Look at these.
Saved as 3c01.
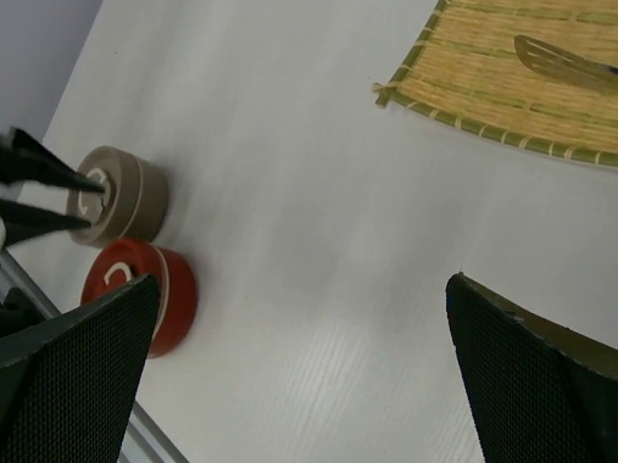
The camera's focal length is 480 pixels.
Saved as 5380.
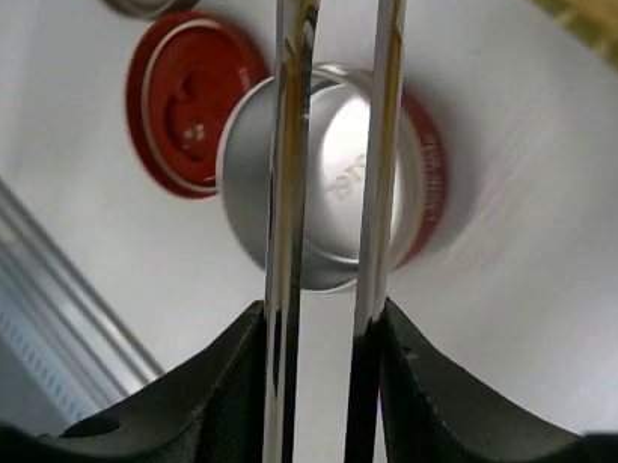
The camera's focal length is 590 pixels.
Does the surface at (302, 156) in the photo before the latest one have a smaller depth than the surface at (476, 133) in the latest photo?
no
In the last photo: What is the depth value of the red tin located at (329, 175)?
33.3 centimetres
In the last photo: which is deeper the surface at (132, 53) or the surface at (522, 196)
the surface at (132, 53)
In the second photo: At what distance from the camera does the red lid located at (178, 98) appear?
39.5 centimetres
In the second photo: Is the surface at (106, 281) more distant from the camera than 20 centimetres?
yes
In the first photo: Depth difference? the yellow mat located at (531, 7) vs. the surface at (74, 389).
23.7 centimetres
